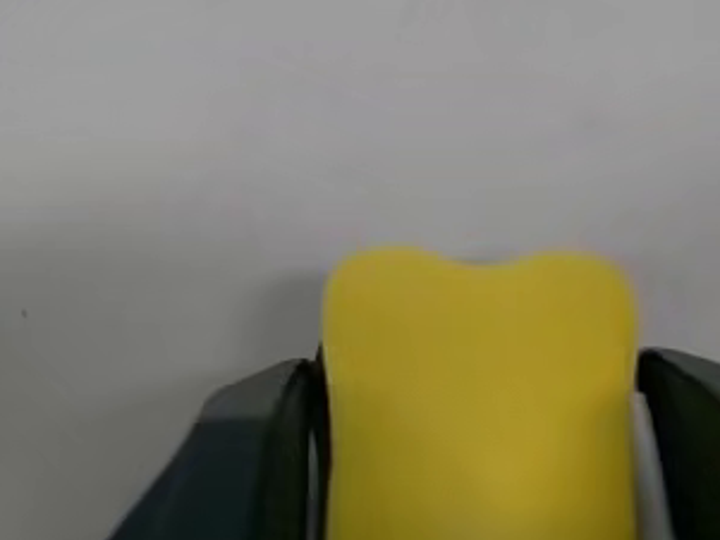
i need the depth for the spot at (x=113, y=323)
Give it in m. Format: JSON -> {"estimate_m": 0.118}
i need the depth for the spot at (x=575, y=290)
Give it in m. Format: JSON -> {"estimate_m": 0.104}
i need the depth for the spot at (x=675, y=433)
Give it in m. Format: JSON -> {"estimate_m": 0.091}
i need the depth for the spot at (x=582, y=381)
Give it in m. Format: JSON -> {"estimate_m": 0.097}
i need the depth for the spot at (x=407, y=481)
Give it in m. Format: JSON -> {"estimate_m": 0.092}
